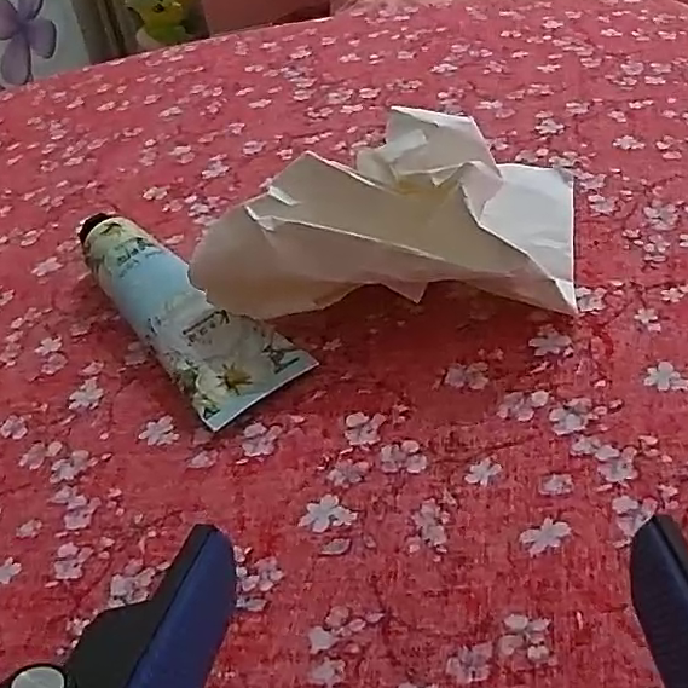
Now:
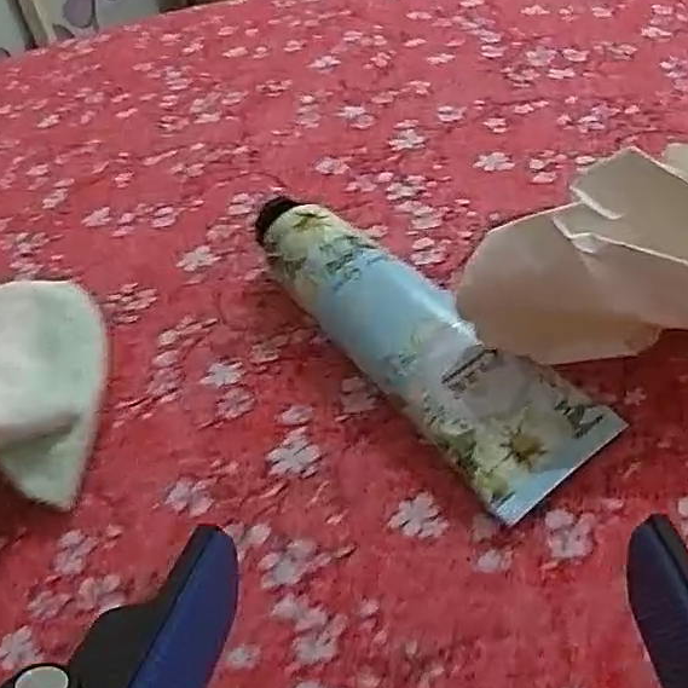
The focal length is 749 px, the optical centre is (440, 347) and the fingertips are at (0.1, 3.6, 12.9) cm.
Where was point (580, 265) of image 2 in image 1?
[264, 240]
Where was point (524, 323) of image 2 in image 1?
[232, 288]
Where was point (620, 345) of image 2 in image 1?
[309, 302]
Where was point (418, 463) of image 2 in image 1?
[166, 396]
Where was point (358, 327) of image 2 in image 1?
[133, 301]
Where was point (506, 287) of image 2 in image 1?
[217, 262]
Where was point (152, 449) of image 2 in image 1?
out of view
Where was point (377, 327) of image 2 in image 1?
[144, 300]
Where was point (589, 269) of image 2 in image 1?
[270, 242]
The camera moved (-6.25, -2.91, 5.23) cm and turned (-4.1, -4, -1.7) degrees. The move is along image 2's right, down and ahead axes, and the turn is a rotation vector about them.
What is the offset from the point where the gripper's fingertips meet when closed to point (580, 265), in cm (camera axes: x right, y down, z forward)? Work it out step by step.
Same point in image 1: (264, 240)
Lens distortion: small
Without the rotation = (264, 240) rotated by (4.1, 4, 1.7) degrees = (320, 182)
Parallax in x = 320 − 580 = -260 px
Pixels from centre = 320 − 440 = -120 px
Depth = (focal length × move right − pixels from centre × move ahead) ÷ parallax = (749 × (-6.25) − (-120) × 5.23) ÷ (-260) = (-4681.25 − (-627.6)) ÷ (-260) = -4053.65 ÷ (-260) = 15.6 cm
Right of the camera = (x − centre x) × depth ÷ focal length = (580 − 440) × 15.6 ÷ 749 = 2.9 cm
Down from the camera = (y − centre y) × depth ÷ focal length = (265 − 347) × 15.6 ÷ 749 = -1.7 cm
Offset = (right, down, depth) − fingertips = (2.9, -1.7, 15.6) − (0.1, 3.6, 12.9) = (2.8, -5.3, 2.7) cm
If I closed now, would that point be between the fingertips? no
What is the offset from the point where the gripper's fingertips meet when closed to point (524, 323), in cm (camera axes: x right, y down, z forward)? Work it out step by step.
Same point in image 1: (232, 288)
Lens distortion: small
Without the rotation = (232, 288) rotated by (4.1, 4, 1.7) degrees = (288, 230)
Parallax in x = 288 − 524 = -236 px
Pixels from centre = 288 − 440 = -152 px
Depth = (focal length × move right − pixels from centre × move ahead) ÷ parallax = (749 × (-6.25) − (-152) × 5.23) ÷ (-236) = (-4681.25 − (-794.96)) ÷ (-236) = -3886.29 ÷ (-236) = 16.5 cm
Right of the camera = (x − centre x) × depth ÷ focal length = (524 − 440) × 16.5 ÷ 749 = 1.9 cm
Down from the camera = (y − centre y) × depth ÷ focal length = (323 − 347) × 16.5 ÷ 749 = -0.5 cm
Offset = (right, down, depth) − fingertips = (1.9, -0.5, 16.5) − (0.1, 3.6, 12.9) = (1.8, -4.1, 3.6) cm
If I closed now, would that point be between the fingertips? no
